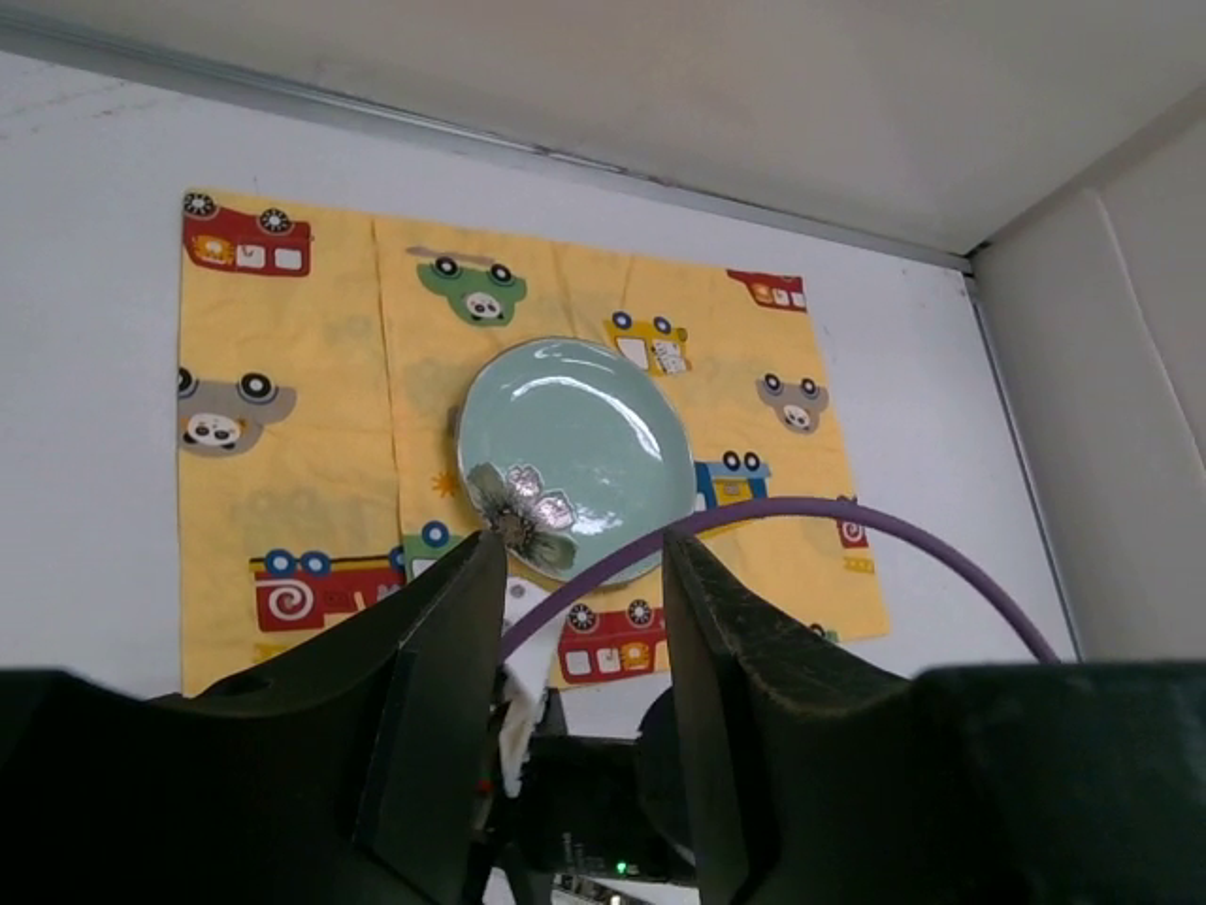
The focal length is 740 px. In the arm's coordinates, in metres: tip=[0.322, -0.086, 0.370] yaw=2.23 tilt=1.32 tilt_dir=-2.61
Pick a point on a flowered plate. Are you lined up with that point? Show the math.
Flowered plate: pixel (575, 466)
Going straight down, the gripper lands at: (334, 697)
Offset right in the image ≈ 0.152 m
Offset up in the image ≈ 0.175 m
Image right, in the arm's axes = (cos(yaw), sin(yaw)) = (cos(2.23), sin(2.23)) = (-0.612, 0.790)
Image up, in the arm's axes = (-sin(yaw), cos(yaw)) = (-0.790, -0.612)
Move = offset right × image right + offset up × image up = 0.152 × (-0.612, 0.790) + 0.175 × (-0.790, -0.612) = (-0.231, 0.013) m
Goal = tip + move = (0.322, -0.086) + (-0.231, 0.013) = (0.091, -0.073) m
Distance to move = √((-0.231)² + 0.013²) = 0.231 m
Lined up (within 0.02 m)? 0.231 ≥ 0.02, so no
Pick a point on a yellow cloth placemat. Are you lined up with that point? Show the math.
Yellow cloth placemat: pixel (336, 329)
Going straight down, the gripper lands at: (334, 697)
Offset right in the image ≈ -0.033 m
Offset up in the image ≈ 0.246 m
Image right, in the arm's axes = (cos(yaw), sin(yaw)) = (cos(2.23), sin(2.23)) = (-0.612, 0.790)
Image up, in the arm's axes = (-sin(yaw), cos(yaw)) = (-0.790, -0.612)
Move = offset right × image right + offset up × image up = -0.033 × (-0.612, 0.790) + 0.246 × (-0.790, -0.612) = (-0.174, -0.177) m
Goal = tip + move = (0.322, -0.086) + (-0.174, -0.177) = (0.148, -0.263) m
Distance to move = √((-0.174)² + (-0.177)²) = 0.248 m
Lined up (within 0.02 m)? 0.248 ≥ 0.02, so no
